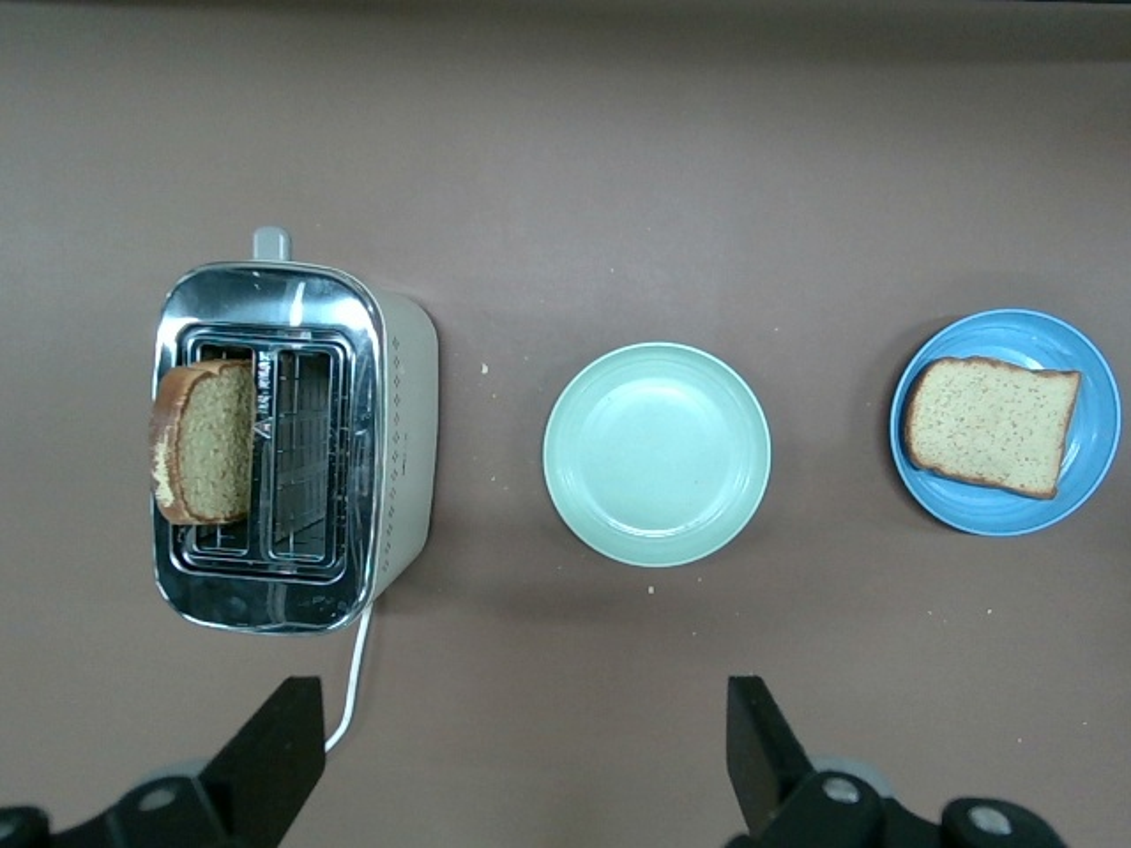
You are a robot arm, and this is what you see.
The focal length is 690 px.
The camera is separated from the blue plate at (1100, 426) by 23.3 inches.
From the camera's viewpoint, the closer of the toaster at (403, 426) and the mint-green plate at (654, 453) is the toaster.
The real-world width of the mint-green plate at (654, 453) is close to 7.9 inches.
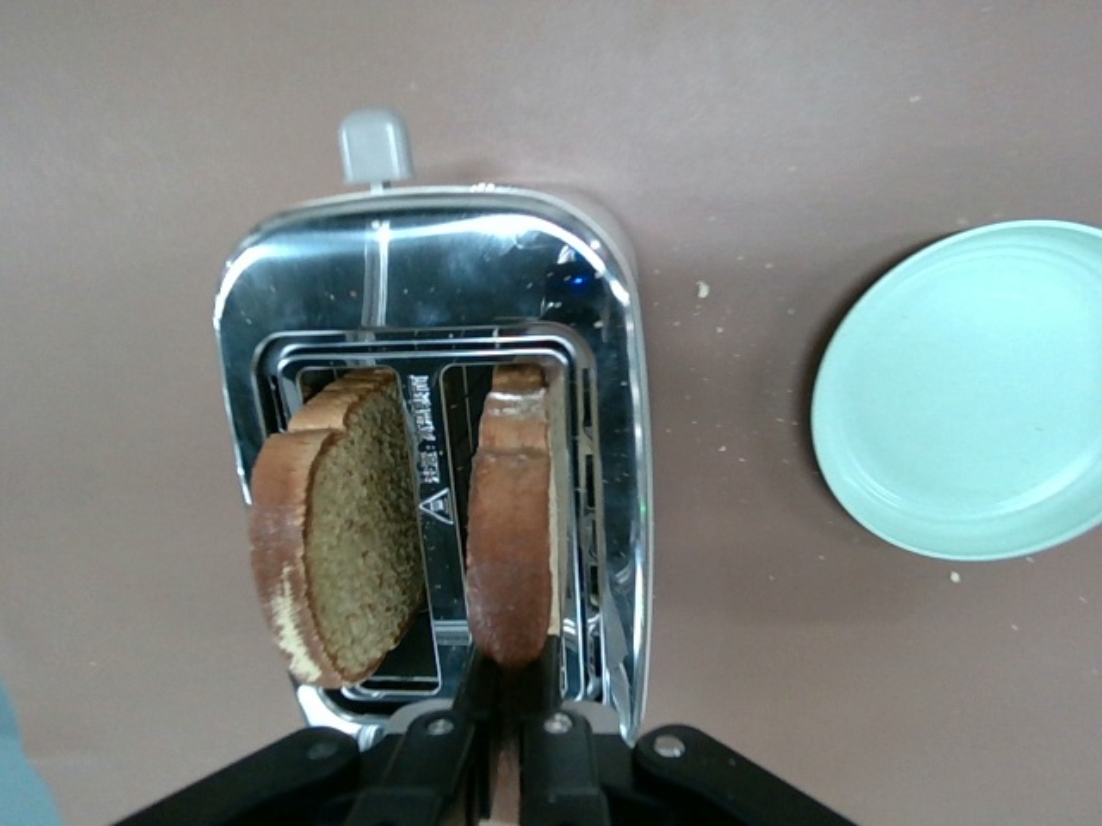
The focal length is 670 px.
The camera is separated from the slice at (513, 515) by 5.2 inches.
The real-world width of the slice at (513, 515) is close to 0.6 inches.
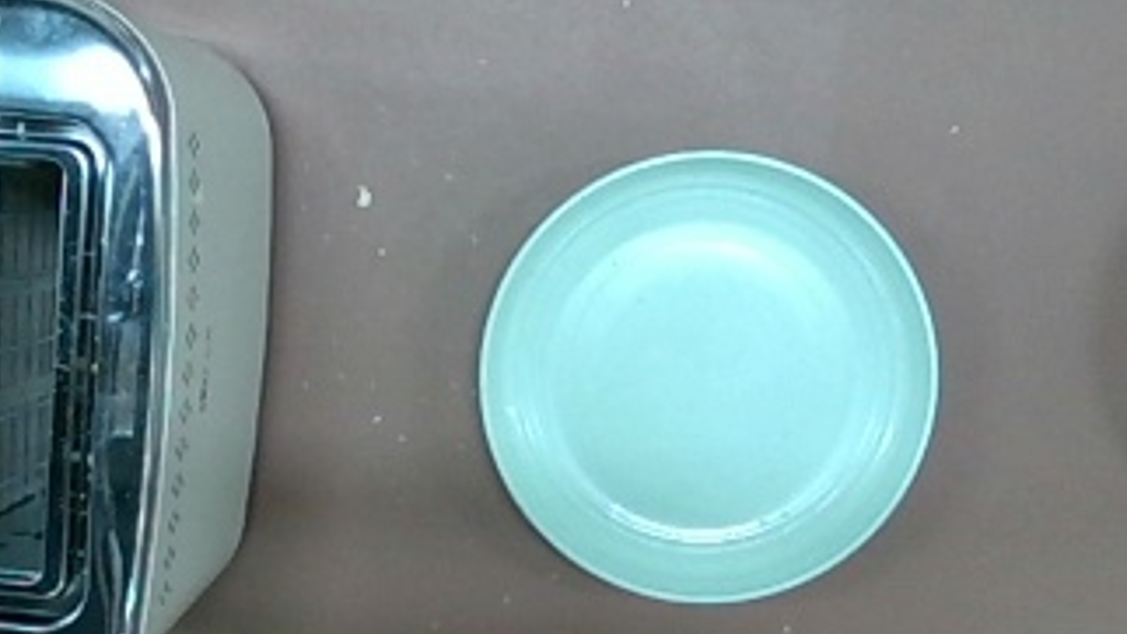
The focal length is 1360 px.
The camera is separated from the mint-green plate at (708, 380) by 23.9 inches.
